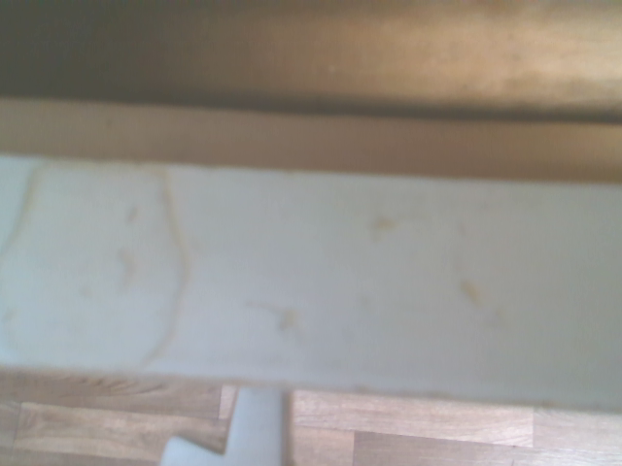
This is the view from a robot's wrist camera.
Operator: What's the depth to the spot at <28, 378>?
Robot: 911 millimetres
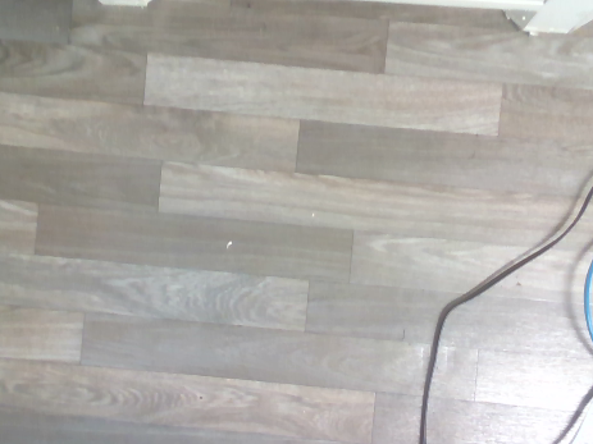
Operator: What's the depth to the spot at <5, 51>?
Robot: 1014 millimetres
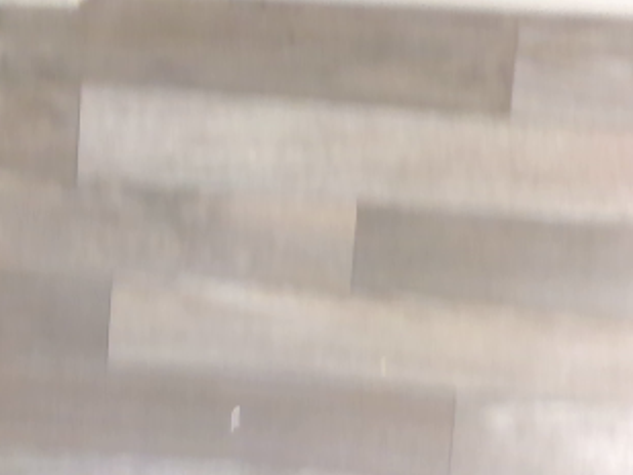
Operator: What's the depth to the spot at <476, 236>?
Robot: 889 millimetres
